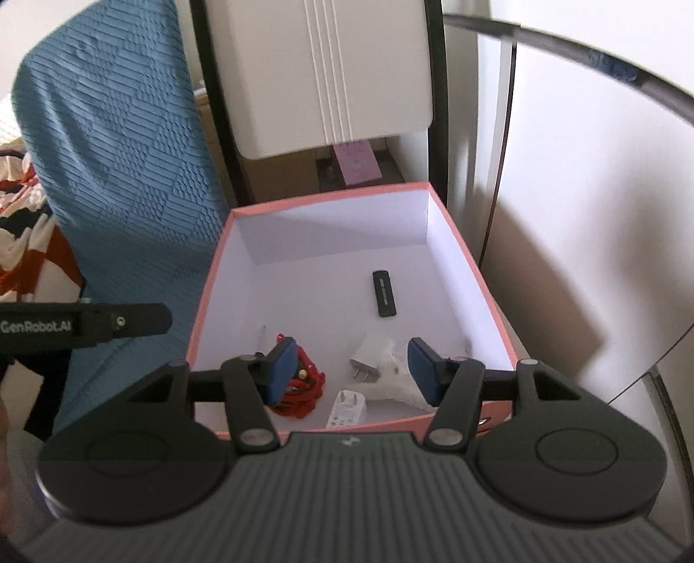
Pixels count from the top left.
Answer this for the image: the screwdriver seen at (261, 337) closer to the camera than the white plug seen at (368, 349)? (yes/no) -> No
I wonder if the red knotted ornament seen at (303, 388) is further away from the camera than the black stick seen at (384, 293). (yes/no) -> No
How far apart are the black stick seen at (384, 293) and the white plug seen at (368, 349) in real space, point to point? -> 0.104 metres
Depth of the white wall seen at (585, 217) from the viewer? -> 0.293 metres
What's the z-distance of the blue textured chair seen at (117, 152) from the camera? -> 0.391 metres
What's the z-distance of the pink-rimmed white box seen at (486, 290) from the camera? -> 0.308 metres
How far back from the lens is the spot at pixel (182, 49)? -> 0.332 metres
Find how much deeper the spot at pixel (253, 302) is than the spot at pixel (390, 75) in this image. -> 0.079 metres
